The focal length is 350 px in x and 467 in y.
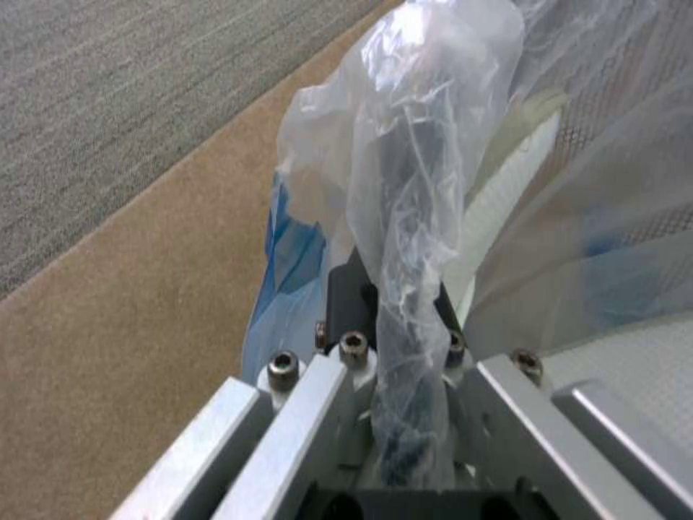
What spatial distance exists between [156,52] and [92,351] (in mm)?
432

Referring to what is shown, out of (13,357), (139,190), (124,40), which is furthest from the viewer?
(124,40)

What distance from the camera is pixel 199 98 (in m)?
0.596

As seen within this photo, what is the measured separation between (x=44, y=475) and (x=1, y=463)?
40 mm

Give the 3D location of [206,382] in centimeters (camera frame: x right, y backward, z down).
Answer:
(-16.0, -40.1, 10.4)

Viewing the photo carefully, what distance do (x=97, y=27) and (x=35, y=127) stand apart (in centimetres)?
20.1

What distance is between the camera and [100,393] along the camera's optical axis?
0.376 metres

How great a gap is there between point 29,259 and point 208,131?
0.270 meters

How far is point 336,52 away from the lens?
0.721 m

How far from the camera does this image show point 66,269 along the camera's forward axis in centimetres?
42.5

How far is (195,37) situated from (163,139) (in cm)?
21.0

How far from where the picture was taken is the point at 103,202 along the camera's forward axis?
48.1 centimetres

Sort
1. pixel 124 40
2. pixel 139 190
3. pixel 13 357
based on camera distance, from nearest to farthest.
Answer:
pixel 13 357
pixel 139 190
pixel 124 40

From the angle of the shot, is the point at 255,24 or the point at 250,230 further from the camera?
the point at 255,24

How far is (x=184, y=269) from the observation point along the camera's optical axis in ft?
1.491

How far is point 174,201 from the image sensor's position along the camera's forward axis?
0.495 meters

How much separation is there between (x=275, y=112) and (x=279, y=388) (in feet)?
1.870

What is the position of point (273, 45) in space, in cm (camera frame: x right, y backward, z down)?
(-14.4, -69.6, -32.4)

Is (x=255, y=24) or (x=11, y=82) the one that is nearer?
(x=11, y=82)

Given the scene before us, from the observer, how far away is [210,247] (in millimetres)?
475

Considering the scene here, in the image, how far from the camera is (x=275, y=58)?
68.0 cm

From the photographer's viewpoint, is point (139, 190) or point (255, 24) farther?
point (255, 24)

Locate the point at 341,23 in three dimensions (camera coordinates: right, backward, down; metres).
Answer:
(-0.012, -0.775, -0.397)
